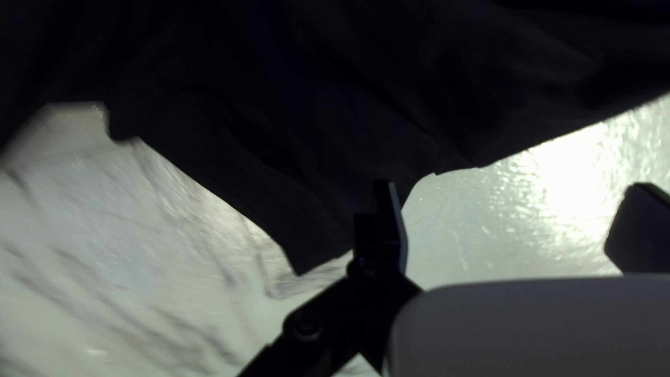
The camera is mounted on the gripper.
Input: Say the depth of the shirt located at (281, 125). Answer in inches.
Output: about 8.4 in
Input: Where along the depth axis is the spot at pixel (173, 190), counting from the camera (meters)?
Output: about 0.244 m
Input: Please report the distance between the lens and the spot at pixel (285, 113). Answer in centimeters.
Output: about 20.9 cm
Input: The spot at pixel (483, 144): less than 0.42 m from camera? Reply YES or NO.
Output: YES
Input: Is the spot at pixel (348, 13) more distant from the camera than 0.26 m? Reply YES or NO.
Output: NO
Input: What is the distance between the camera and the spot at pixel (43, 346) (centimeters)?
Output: about 31.4 cm
